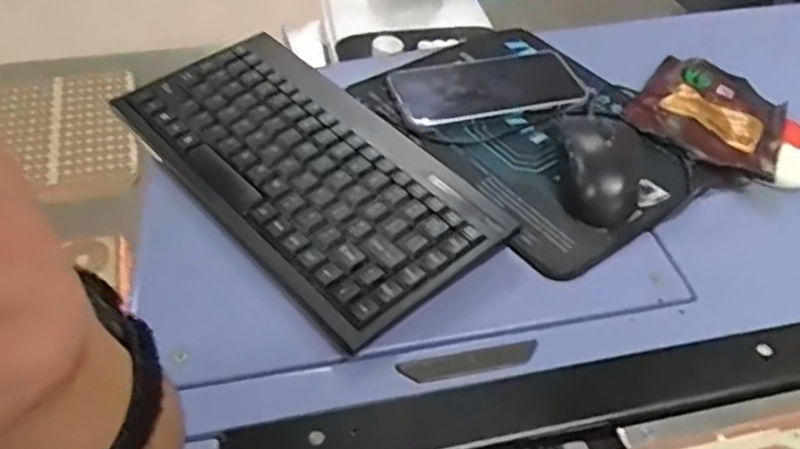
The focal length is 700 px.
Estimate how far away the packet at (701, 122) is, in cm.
59.6
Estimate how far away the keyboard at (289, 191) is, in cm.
50.1
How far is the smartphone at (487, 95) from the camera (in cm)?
59.8
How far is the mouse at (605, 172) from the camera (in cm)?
51.9
